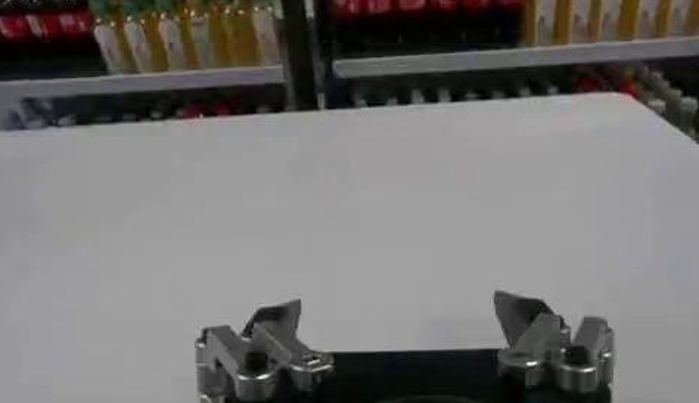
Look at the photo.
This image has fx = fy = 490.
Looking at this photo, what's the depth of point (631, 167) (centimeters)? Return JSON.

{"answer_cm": 46.5}

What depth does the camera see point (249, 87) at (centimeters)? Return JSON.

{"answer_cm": 134.0}

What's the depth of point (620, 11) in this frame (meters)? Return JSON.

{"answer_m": 1.040}

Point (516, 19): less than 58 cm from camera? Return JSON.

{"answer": false}

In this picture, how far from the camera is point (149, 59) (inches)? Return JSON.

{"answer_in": 46.1}

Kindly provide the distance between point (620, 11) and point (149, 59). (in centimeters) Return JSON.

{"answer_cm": 107.7}

